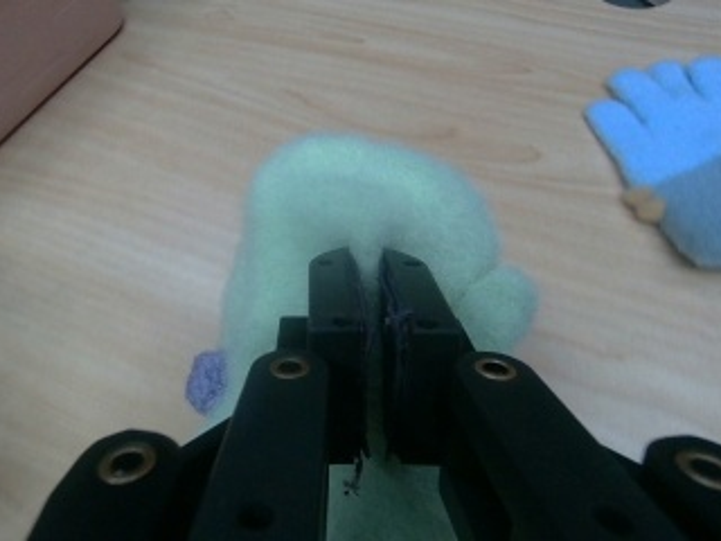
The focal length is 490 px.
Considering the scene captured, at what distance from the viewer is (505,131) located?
0.26 metres

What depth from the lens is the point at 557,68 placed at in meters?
0.28

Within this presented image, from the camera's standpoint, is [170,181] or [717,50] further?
[717,50]

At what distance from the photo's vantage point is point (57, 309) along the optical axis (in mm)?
201

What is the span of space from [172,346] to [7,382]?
0.07 meters

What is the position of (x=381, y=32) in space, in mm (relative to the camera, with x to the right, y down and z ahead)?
(13, -147, 305)

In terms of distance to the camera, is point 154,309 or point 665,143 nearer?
point 154,309

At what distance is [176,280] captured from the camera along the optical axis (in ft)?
0.69

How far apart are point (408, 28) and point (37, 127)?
22.9 centimetres

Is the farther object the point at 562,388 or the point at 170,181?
the point at 170,181

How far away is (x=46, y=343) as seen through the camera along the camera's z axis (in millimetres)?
193

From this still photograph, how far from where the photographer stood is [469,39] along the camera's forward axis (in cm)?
30.0

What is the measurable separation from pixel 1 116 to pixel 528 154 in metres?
0.28

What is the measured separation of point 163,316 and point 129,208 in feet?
0.22

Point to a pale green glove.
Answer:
(345,204)

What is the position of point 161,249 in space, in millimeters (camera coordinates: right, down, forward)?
(-92, -10, 219)

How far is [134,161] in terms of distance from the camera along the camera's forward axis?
24.8 cm

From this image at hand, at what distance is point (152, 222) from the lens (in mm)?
226
